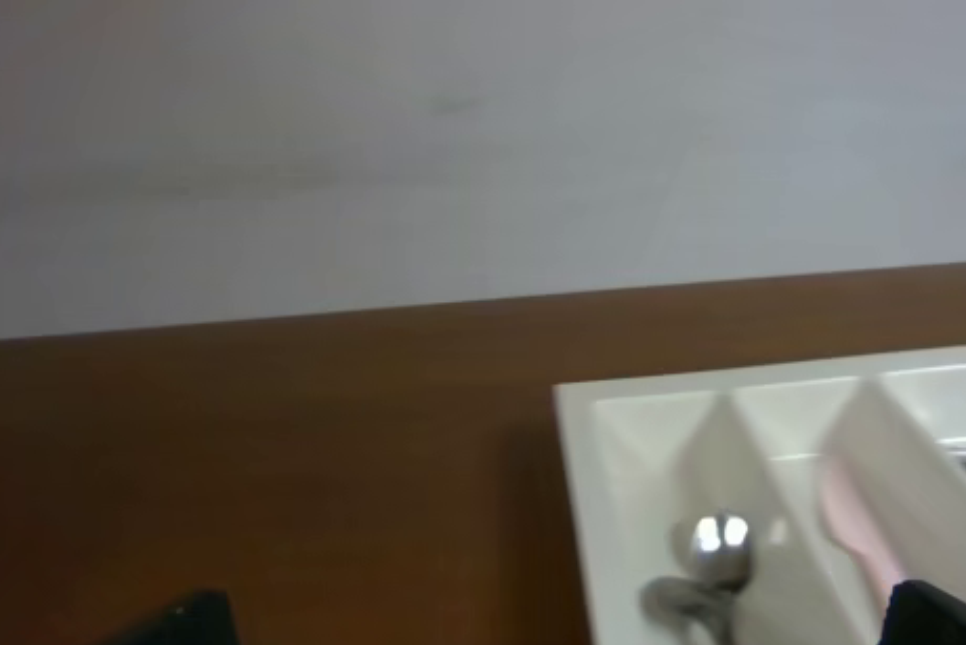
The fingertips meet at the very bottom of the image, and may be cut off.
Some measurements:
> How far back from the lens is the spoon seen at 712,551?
Estimated at 31.2 centimeters.
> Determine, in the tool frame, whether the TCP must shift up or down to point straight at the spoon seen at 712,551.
It's down in the gripper's frame.
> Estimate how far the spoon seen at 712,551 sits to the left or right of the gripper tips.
Probably 6.8 centimeters right.
